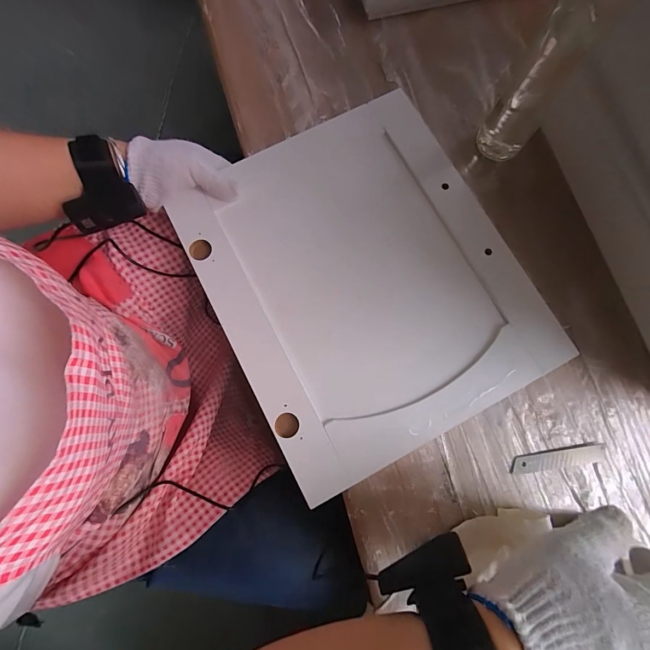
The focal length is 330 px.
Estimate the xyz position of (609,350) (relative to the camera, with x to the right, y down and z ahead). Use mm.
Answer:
(325, 29, 376)

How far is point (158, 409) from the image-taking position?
37.9cm

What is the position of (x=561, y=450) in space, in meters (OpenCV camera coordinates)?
(0.254, 0.135, 0.353)

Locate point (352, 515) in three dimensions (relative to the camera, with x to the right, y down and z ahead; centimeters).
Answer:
(2.9, 20.2, 34.8)

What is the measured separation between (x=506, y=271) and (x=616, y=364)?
0.533 feet

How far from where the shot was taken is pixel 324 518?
1.355 ft

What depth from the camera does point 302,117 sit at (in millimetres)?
427

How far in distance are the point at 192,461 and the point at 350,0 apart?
660 millimetres

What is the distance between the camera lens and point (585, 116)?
0.372 metres

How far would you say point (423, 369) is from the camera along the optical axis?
0.373 meters

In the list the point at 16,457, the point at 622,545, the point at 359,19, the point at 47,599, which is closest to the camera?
the point at 16,457

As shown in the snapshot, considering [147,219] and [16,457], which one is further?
[147,219]

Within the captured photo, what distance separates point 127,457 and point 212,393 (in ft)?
0.483

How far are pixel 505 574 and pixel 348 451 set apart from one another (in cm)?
16.0

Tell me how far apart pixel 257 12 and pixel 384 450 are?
59.3 centimetres

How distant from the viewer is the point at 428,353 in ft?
1.244

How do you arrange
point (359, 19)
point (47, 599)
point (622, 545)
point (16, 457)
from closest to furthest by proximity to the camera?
point (16, 457)
point (622, 545)
point (47, 599)
point (359, 19)

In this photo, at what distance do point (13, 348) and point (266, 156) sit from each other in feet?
1.084

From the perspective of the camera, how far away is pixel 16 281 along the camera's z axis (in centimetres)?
20.7

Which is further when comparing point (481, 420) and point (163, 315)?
point (163, 315)

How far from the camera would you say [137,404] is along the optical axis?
13.71 inches

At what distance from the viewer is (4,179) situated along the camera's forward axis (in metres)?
0.308

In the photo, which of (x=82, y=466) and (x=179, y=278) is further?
(x=179, y=278)
